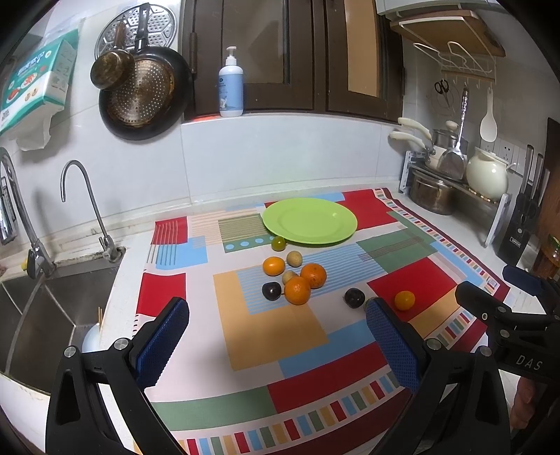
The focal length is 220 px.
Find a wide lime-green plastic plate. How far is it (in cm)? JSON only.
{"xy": [302, 220], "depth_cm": 50.8}
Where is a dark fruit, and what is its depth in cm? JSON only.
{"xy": [354, 297], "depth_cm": 28.6}
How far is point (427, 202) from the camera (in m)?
0.578
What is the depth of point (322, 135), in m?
0.533
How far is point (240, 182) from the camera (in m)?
0.535
